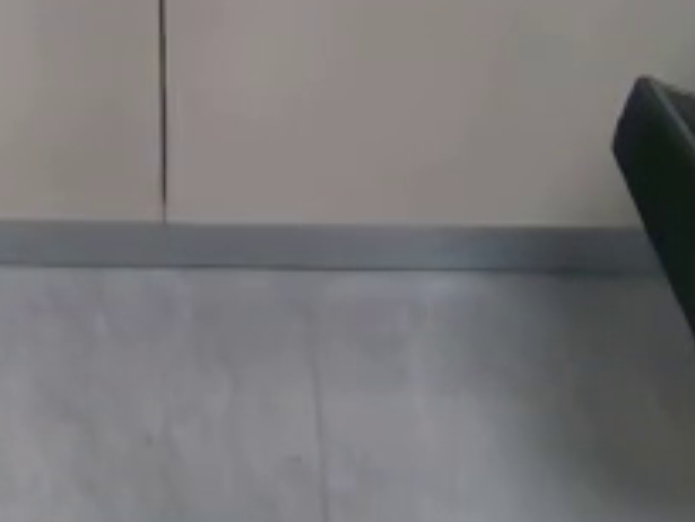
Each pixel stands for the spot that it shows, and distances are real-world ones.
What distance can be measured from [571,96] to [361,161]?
15.6 cm

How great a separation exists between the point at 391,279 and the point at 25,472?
1.189 ft

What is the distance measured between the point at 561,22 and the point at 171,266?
403 millimetres

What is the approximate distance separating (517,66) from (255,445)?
1.146 feet

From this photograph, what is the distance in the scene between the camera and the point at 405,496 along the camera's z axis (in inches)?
33.97

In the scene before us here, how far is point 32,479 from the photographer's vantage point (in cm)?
82.8

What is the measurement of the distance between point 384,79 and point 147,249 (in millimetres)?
292

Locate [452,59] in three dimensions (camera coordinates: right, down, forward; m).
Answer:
(0.070, -0.140, 0.778)

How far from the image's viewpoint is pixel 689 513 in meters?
0.888

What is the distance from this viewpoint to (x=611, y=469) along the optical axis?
2.967 feet

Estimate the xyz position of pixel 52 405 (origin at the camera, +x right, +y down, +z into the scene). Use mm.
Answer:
(-240, 118, 873)

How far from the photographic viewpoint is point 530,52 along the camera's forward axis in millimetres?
780

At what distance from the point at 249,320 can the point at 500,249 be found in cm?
23.0

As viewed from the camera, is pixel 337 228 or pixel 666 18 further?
pixel 337 228

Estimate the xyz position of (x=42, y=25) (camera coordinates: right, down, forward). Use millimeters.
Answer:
(-207, -160, 715)

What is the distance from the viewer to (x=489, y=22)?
2.482 ft

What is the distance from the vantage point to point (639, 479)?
90.1 centimetres

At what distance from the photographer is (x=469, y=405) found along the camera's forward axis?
0.927 m

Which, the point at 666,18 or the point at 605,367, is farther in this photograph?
the point at 605,367

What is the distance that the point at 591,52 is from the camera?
78.6 centimetres
